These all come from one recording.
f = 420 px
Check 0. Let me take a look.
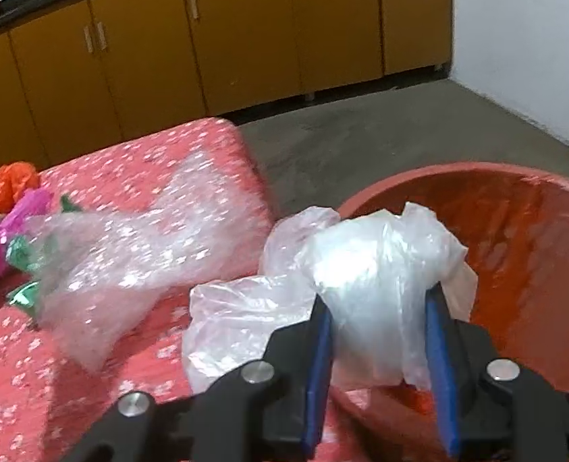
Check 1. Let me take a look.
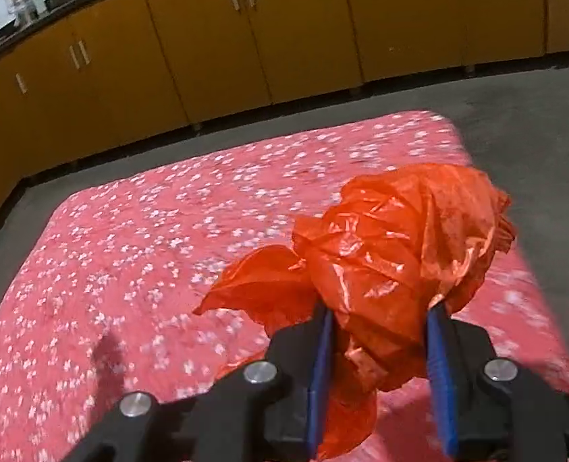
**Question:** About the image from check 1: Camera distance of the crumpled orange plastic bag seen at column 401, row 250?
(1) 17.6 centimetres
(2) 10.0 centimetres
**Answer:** (2) 10.0 centimetres

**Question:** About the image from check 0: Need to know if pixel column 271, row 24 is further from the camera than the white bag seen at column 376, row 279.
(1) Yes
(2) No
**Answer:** (1) Yes

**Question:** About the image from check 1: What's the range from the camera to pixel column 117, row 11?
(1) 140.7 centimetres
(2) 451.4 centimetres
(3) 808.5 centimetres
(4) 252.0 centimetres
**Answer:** (1) 140.7 centimetres

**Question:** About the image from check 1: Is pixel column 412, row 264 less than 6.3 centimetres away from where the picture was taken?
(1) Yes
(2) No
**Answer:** (2) No

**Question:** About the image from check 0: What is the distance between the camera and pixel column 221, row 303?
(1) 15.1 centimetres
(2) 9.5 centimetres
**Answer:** (1) 15.1 centimetres

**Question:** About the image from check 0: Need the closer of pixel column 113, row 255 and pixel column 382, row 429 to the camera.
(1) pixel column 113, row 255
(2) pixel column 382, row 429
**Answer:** (2) pixel column 382, row 429

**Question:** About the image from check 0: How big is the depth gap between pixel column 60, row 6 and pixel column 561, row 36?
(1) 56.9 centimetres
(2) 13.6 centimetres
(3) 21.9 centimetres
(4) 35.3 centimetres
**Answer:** (3) 21.9 centimetres

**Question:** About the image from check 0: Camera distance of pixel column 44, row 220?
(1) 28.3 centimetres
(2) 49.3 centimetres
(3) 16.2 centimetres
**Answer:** (1) 28.3 centimetres

